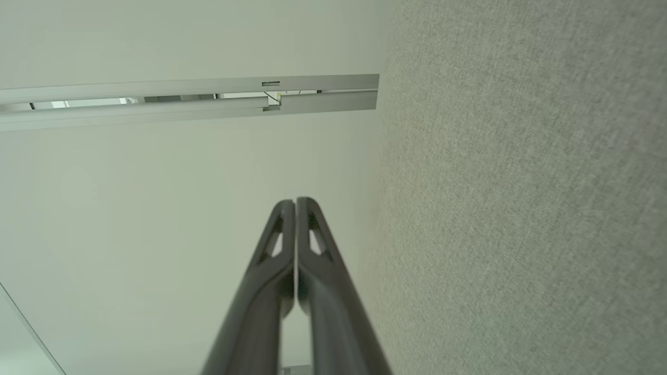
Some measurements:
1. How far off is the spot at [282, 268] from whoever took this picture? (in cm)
Roughly 8.0 cm from the viewpoint.
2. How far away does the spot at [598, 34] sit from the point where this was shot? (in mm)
The depth is 145 mm.
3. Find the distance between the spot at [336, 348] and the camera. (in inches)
2.5 in.
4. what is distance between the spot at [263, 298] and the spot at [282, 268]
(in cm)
1.0 cm
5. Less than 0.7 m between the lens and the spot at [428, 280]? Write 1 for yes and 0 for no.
1
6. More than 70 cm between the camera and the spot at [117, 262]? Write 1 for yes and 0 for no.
1
